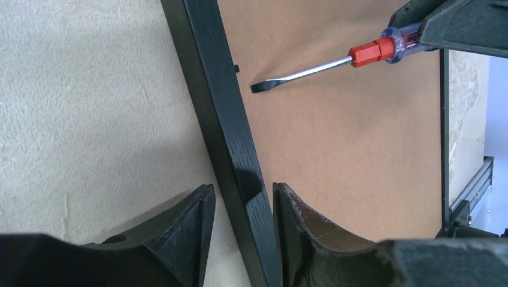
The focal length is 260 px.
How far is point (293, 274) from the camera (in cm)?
8.3
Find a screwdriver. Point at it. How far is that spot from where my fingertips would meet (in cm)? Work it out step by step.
Where the fingertips would meet: pixel (244, 189), depth: about 14.8 cm
Screwdriver: pixel (396, 45), depth: about 14.1 cm
Forward = object depth - fingertip depth = 14.1 - 14.8 = -0.7 cm
Right of the fingertips: about 8.5 cm
Down from the fingertips: about -8.1 cm
Total distance = sqrt(forward^2 + right^2 + down^2) = sqrt((-0.7)^2 + 8.5^2 + (-8.1)^2) = 11.8 cm
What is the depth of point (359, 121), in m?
0.231
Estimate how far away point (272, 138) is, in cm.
17.3
